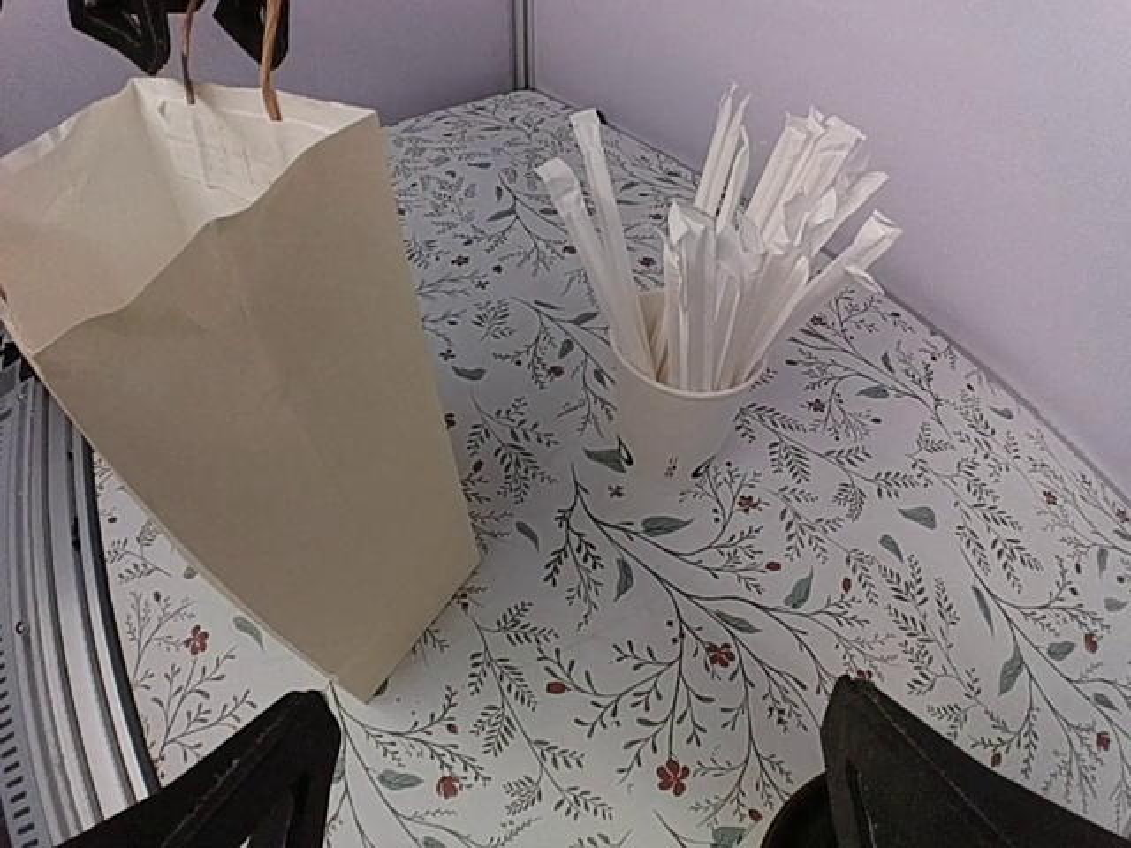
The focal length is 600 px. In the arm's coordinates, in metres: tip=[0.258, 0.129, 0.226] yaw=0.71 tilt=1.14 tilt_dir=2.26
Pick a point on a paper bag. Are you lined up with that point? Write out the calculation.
Paper bag: pixel (209, 301)
Where the gripper would land if lowered vertically: (564, 807)
Error right in the image: about -0.086 m
Error up in the image: about 0.083 m
Image right, in the arm's axes = (cos(yaw), sin(yaw)) = (cos(0.71), sin(0.71)) = (0.758, 0.652)
Image up, in the arm's axes = (-sin(yaw), cos(yaw)) = (-0.652, 0.758)
Move = error right * image right + error up * image up = -0.086 * (0.758, 0.652) + 0.083 * (-0.652, 0.758) = (-0.119, 0.007) m
New position = tip + move = (0.258, 0.129) + (-0.119, 0.007) = (0.139, 0.136) m
Distance to move = sqrt((-0.119)^2 + 0.007^2) = 0.119 m
Lined up (within 0.02 m)? 0.119 >= 0.02, so no
